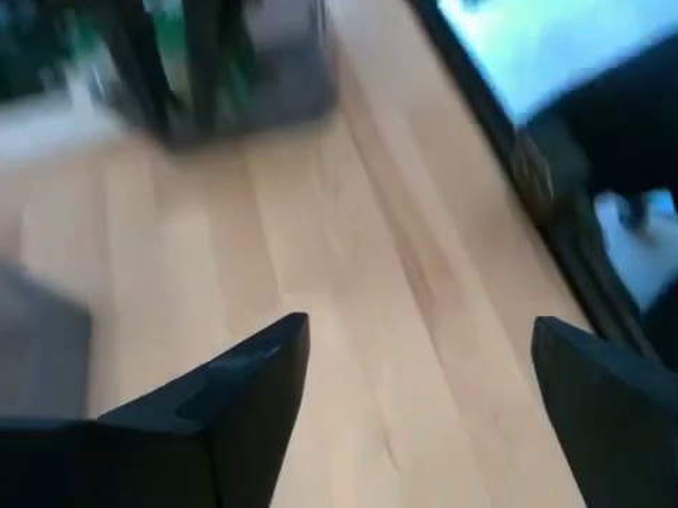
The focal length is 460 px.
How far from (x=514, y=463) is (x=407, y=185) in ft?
0.69

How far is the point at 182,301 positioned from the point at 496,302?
24.3cm

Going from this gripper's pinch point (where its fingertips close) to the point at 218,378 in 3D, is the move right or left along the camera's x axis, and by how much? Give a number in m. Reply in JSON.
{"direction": "left", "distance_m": 0.038}

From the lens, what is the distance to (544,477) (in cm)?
25.3

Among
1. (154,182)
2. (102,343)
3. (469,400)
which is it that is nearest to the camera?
(469,400)

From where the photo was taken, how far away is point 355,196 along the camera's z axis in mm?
368

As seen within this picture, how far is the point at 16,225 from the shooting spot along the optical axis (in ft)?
1.54

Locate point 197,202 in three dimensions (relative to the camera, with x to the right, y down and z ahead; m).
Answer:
(-0.124, -0.045, 0.414)

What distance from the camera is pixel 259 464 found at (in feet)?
0.26

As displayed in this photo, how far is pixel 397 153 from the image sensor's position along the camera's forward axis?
14.74 inches

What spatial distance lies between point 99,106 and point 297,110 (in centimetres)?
20.1

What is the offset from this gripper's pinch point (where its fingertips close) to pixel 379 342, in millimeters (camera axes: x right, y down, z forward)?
(10, 41, 206)

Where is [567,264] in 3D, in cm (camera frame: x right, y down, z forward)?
(15.2, 0.7, 29.4)

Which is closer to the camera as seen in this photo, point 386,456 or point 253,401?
point 253,401

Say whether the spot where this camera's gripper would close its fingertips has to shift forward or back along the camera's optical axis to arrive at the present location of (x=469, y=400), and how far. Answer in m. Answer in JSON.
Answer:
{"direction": "forward", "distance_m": 0.174}

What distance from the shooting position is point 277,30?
45.9 centimetres

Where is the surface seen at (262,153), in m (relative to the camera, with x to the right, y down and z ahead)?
(-0.068, -0.090, 0.416)

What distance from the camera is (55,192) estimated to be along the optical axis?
472 millimetres

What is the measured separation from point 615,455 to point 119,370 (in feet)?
1.22

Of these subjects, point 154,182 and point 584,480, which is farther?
point 154,182

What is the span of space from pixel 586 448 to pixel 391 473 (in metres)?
0.22

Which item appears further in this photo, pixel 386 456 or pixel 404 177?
pixel 404 177

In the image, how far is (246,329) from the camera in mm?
349

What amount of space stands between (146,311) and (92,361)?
0.186 feet

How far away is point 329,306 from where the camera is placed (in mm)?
336

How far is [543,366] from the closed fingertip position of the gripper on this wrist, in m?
0.03

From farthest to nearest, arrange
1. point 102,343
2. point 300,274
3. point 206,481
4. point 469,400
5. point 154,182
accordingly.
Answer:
point 154,182 > point 102,343 > point 300,274 > point 469,400 > point 206,481
